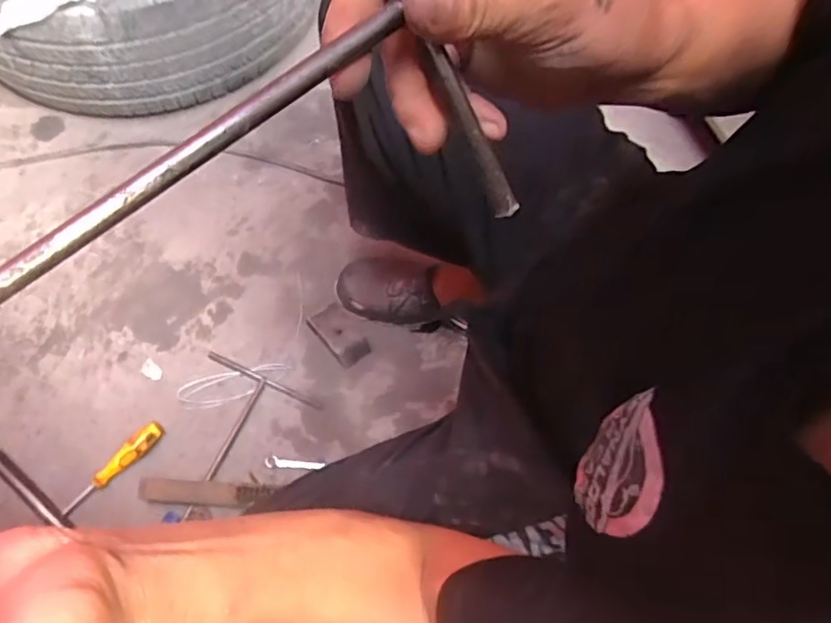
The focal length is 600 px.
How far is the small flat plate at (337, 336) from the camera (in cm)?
88.8
